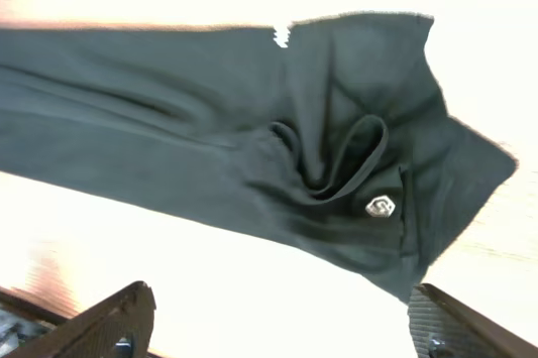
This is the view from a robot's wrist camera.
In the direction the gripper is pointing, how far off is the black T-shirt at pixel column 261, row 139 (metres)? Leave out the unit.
0.224
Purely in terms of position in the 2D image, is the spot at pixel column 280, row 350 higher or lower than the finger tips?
lower
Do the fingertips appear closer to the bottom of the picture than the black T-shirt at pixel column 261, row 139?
yes
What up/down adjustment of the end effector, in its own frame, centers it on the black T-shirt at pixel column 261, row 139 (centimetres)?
down 2.2
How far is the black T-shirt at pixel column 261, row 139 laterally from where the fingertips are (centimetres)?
left 1.9
